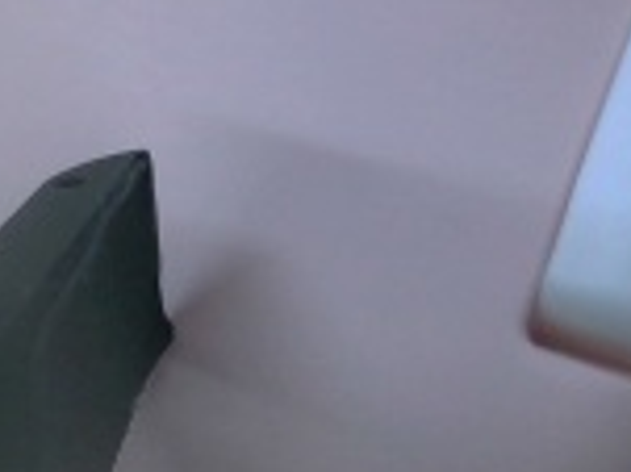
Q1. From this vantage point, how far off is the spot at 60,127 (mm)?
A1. About 150mm.

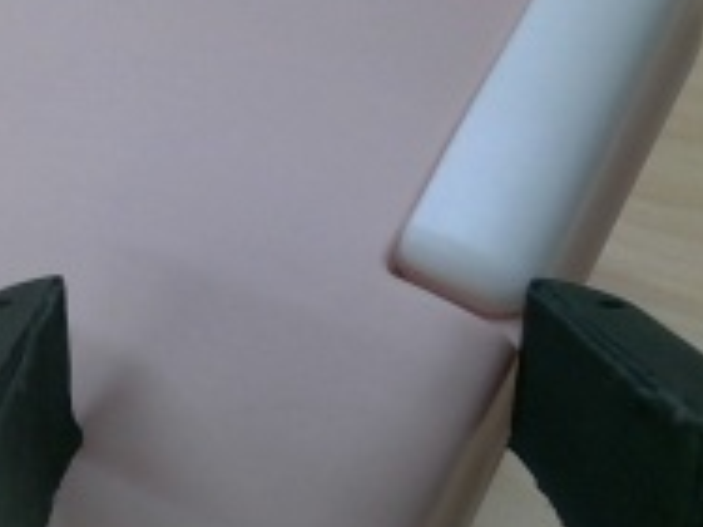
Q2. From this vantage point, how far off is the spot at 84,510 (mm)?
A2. About 101mm.

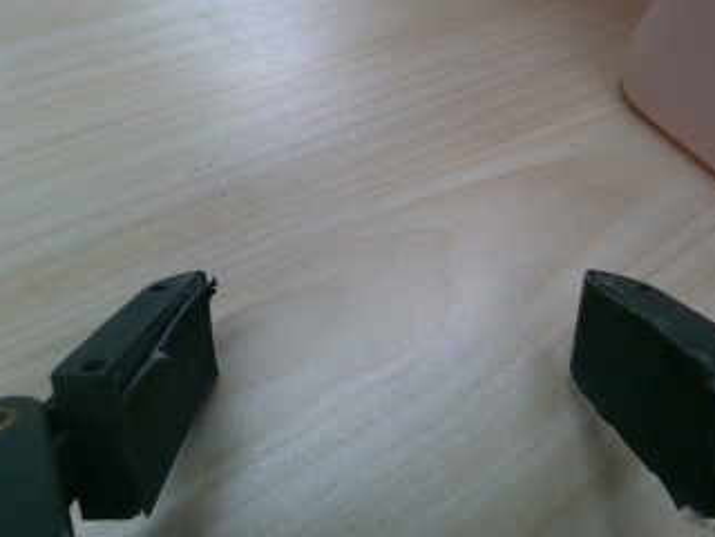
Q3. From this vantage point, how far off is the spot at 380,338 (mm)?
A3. About 110mm.

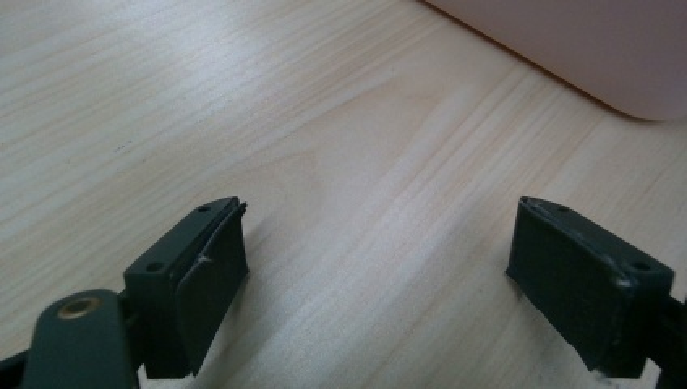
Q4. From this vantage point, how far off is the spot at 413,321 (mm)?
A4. About 98mm.

